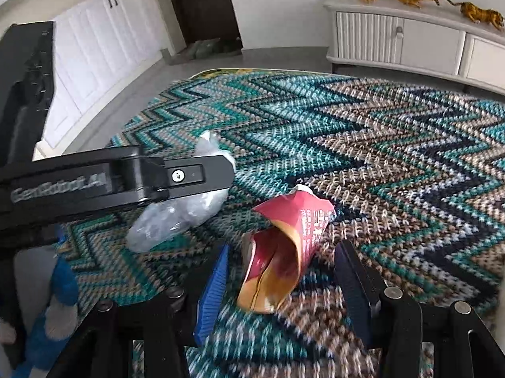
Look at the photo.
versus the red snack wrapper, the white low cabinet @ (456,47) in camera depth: farther
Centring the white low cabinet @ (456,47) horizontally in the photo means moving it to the left.
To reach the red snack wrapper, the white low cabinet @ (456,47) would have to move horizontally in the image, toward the left.
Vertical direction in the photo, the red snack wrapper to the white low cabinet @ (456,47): up.
